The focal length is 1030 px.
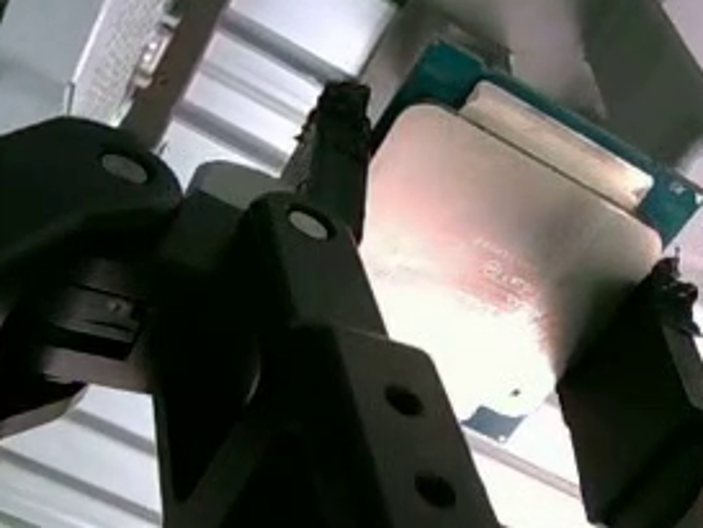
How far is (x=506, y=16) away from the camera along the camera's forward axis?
14.23 inches

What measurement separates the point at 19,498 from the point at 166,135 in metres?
0.211

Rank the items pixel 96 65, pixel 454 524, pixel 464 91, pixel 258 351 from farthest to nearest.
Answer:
1. pixel 96 65
2. pixel 464 91
3. pixel 258 351
4. pixel 454 524

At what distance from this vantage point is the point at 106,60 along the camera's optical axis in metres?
0.241

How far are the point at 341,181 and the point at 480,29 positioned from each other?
0.253 meters

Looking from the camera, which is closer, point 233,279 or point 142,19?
point 233,279

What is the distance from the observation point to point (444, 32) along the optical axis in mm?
357

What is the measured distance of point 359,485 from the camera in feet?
0.249

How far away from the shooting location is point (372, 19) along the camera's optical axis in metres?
0.370

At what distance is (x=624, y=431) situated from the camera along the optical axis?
0.135 metres

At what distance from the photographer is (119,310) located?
10.5cm

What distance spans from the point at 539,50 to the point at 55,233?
0.972ft

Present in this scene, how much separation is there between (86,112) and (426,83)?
136 mm

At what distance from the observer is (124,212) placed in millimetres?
102

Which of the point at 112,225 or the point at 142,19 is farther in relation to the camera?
the point at 142,19

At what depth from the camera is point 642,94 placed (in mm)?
293

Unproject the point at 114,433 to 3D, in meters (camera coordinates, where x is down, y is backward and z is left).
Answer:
(0.079, -0.475, 0.109)

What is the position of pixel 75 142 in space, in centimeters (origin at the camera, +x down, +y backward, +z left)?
(-1.3, -10.9, 2.9)

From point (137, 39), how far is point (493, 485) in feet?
0.916

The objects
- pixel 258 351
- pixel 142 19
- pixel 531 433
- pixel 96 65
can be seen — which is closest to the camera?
pixel 258 351

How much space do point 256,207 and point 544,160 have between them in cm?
4.4

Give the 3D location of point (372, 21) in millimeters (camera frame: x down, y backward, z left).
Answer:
(-87, -371, -8)
